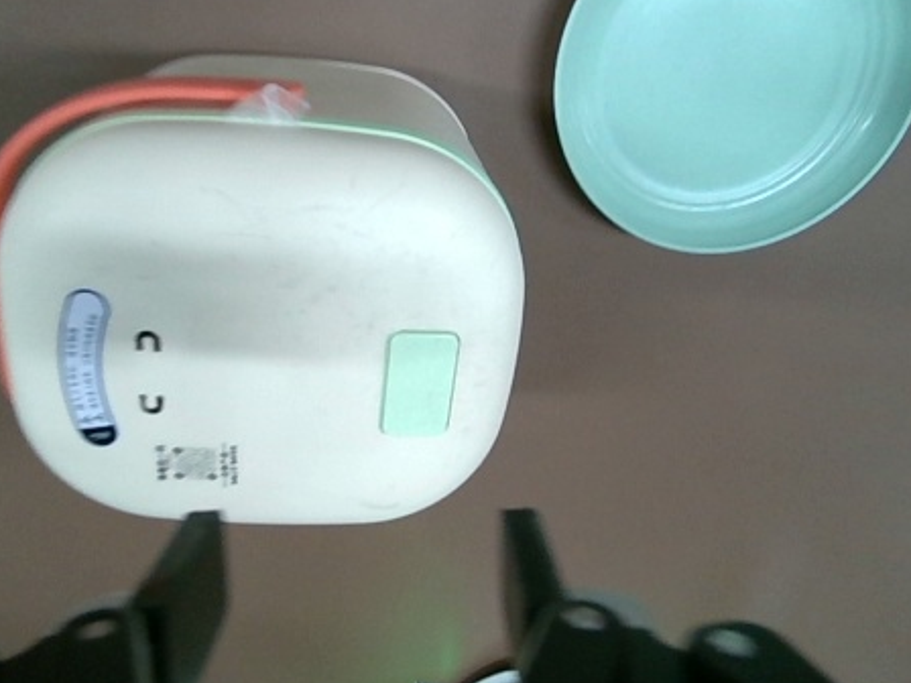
If the rice cooker were stacked directly on top of the button at pixel 419,383, which way would the rice cooker have to shift sideways in the image: right or left?
Options: left | right
Answer:
right
If held right in front of the wrist camera, which would block less of the view, the button at pixel 419,383 or the rice cooker?
Options: the button | the rice cooker
Answer:
the button
If the button at pixel 419,383 were pushed directly away from the rice cooker, would it move to the right or left in the image?
Options: left | right
Answer:
right
If we cropped this photo down to only its right half, would the plate at pixel 751,55 still be in it?
Options: yes | no
Answer:
yes
At the same distance, could all of the rice cooker be captured in a frame sized to just contain the button at pixel 419,383?
Options: yes | no
Answer:
no
